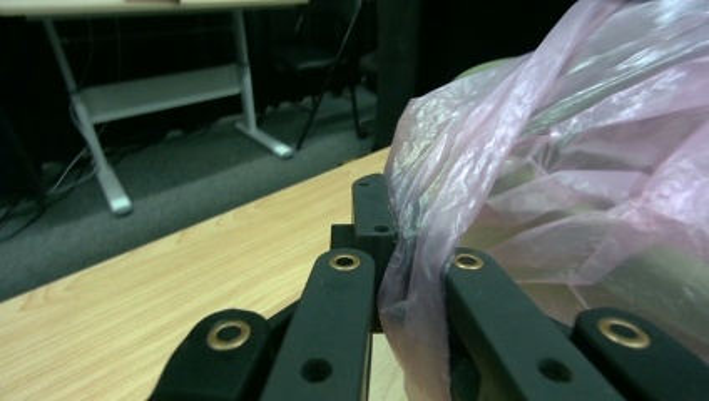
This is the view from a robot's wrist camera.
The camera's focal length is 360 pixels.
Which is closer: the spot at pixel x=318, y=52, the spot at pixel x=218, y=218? The spot at pixel x=218, y=218.
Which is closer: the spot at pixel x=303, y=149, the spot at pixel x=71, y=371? The spot at pixel x=71, y=371.
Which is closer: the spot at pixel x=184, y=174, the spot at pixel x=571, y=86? The spot at pixel x=571, y=86.
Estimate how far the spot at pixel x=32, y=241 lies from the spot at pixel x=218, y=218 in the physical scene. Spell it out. One hundred thirty-two centimetres.
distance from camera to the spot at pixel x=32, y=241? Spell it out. One hundred twenty-six centimetres.
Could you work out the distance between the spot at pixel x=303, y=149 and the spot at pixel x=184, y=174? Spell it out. Sixty-one centimetres.
